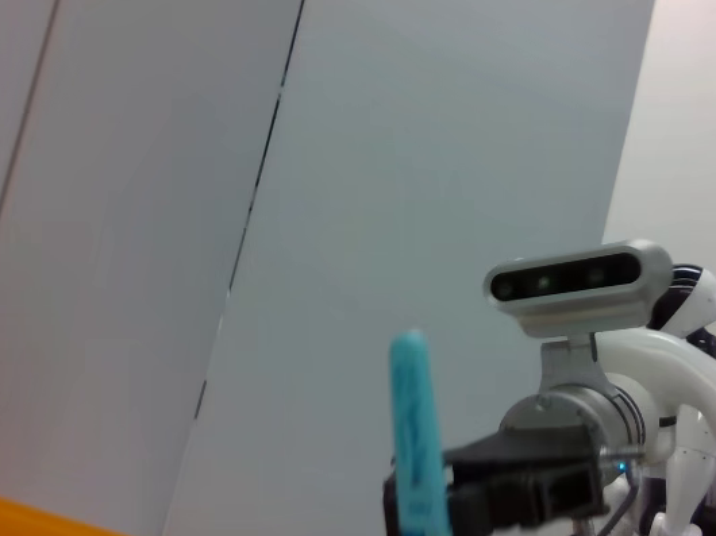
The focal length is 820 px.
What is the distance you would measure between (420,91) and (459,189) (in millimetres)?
126

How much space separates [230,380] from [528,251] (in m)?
0.369

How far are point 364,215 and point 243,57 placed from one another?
0.223m

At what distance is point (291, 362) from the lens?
92.8 cm

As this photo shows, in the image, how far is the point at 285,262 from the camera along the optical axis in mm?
941

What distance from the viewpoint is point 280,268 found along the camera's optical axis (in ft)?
3.085

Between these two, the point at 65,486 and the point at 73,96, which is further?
the point at 65,486

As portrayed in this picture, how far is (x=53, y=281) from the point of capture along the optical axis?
60.6 centimetres

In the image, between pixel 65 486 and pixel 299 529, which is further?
pixel 299 529

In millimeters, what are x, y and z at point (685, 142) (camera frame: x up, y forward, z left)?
(373, 2487, -969)

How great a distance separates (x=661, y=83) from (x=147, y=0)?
2.155 m

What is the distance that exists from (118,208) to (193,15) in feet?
0.630

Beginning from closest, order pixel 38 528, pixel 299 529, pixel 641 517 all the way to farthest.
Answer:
pixel 38 528 → pixel 299 529 → pixel 641 517

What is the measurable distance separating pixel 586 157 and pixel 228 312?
447 millimetres

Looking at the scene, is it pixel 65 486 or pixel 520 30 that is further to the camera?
pixel 520 30

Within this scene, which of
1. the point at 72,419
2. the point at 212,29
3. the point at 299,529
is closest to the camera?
the point at 72,419

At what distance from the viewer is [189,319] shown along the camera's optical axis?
85.5 centimetres

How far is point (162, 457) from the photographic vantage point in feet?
2.843

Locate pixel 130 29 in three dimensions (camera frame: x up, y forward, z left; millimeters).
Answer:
(186, 640, 177)

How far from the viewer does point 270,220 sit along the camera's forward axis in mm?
946

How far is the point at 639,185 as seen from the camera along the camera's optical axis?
2477 millimetres

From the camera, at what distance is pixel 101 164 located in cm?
63.7

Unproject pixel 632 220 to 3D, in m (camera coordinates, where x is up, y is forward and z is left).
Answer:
(0.140, 2.469, -0.810)
